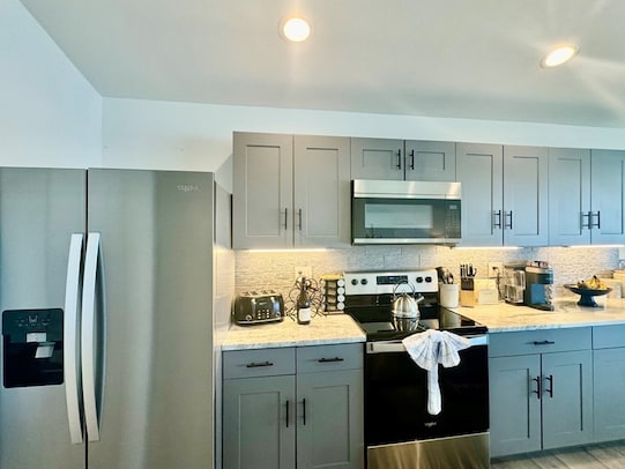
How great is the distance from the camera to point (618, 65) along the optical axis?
5.77 ft

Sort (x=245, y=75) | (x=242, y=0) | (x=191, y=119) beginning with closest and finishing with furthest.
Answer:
1. (x=242, y=0)
2. (x=245, y=75)
3. (x=191, y=119)

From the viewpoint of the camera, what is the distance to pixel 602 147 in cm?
280

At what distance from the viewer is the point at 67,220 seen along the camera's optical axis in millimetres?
1354

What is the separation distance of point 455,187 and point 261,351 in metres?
1.73

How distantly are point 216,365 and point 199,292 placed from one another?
0.42 meters

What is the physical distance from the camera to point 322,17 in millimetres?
1405

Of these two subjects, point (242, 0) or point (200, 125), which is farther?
point (200, 125)

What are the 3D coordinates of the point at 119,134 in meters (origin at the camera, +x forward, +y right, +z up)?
(2.26, -1.39, 0.72)

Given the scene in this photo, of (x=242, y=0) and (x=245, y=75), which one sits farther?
(x=245, y=75)

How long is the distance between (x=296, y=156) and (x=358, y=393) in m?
1.55

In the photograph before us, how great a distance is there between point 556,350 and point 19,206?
3.07 meters

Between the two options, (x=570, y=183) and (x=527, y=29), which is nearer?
(x=527, y=29)

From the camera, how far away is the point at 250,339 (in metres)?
1.80

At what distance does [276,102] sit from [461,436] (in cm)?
255

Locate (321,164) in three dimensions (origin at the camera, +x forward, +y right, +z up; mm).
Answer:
(2142, 69, 491)

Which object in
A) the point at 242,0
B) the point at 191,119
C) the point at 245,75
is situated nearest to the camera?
the point at 242,0

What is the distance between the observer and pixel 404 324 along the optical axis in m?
2.02

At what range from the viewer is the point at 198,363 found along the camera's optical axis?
148 centimetres

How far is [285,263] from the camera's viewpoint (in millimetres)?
2421

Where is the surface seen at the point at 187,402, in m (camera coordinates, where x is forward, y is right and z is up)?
(1.48, -0.58, -0.78)

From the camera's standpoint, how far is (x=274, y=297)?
2.13m

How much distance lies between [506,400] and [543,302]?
2.87ft
